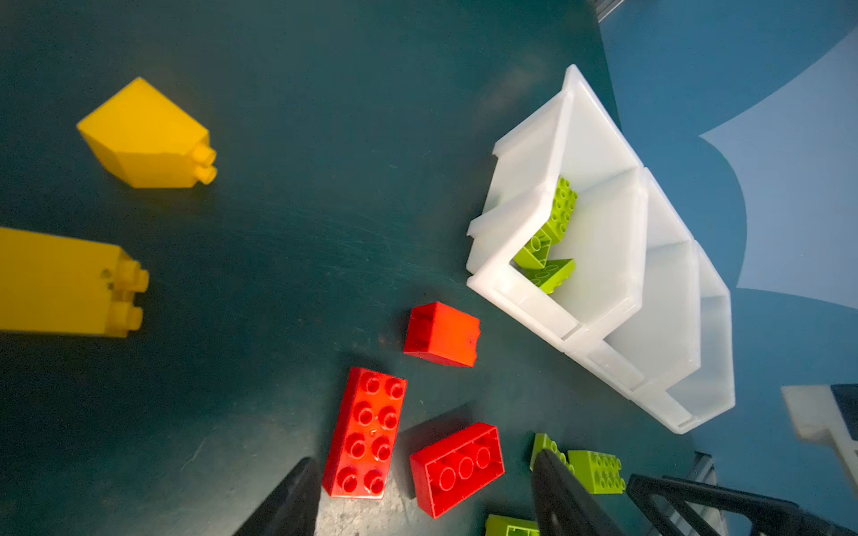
In the photo, does the overturned red brick near 457,468 need to be moved right or left to come in line with the stationary gripper? Format: JSON -> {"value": "left"}
Say left or right: where is the gripper relative to the red studded brick near 364,433 in the picture? Format: JSON -> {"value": "right"}
For the gripper to move toward the overturned red brick near 457,468, is the correct image-space direction up or down? Format: JSON -> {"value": "down"}
